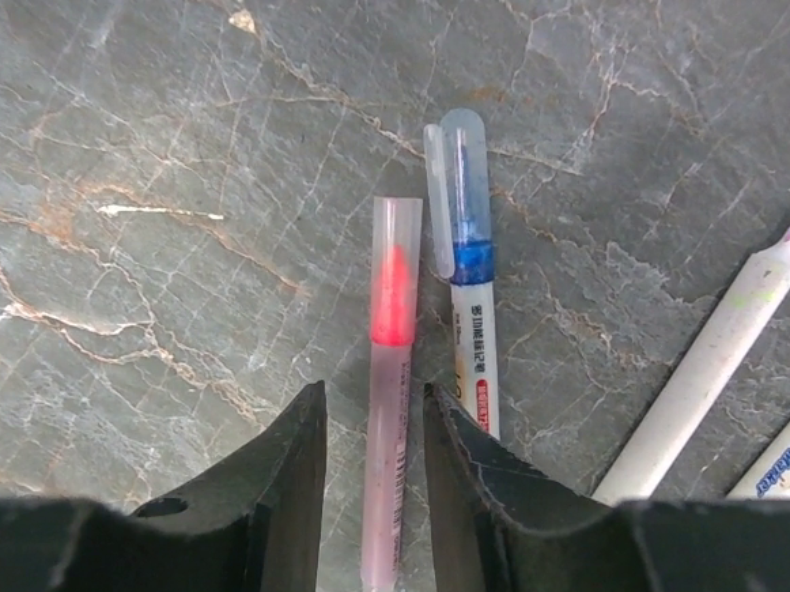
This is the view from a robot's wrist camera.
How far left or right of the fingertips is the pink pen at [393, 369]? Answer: Right 5mm.
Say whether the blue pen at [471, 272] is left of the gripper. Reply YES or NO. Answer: NO.
